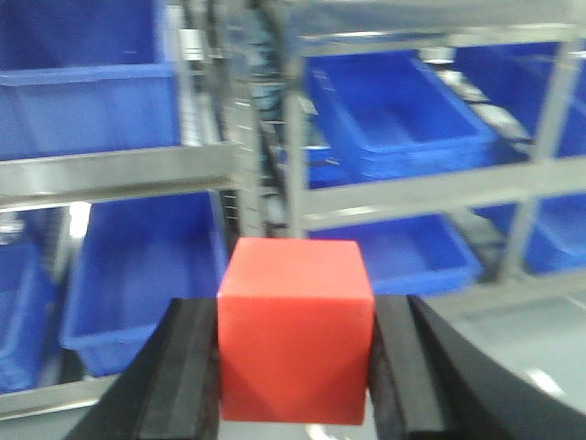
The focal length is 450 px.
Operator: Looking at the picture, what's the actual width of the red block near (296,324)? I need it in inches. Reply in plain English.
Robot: For the red block near (296,324), the width is 1.3 inches.
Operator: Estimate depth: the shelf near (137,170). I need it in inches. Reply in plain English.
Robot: The camera is separated from the shelf near (137,170) by 31.2 inches.
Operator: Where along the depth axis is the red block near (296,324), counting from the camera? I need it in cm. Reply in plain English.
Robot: The red block near (296,324) sits 9.9 centimetres from the camera.
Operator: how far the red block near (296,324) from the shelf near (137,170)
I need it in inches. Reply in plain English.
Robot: The direct distance between the red block near (296,324) and the shelf near (137,170) works out to 29.5 inches.
